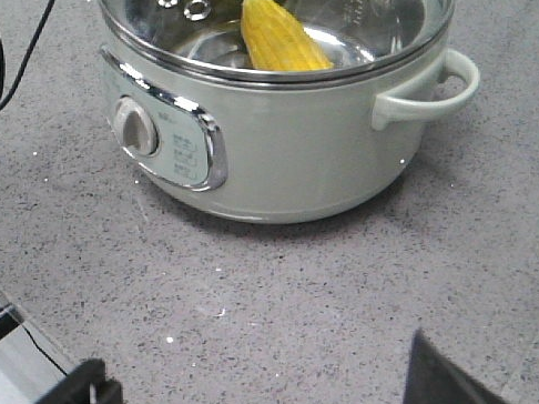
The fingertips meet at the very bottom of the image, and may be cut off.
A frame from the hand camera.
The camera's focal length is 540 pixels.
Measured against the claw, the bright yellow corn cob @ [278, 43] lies right.
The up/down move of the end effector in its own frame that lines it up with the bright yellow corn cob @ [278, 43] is 6.8 centimeters up.
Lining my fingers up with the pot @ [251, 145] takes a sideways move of 0.4 centimeters left.
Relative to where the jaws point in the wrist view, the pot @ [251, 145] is 1.1 centimeters up.
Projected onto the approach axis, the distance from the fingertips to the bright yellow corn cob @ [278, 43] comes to 33.3 centimeters.
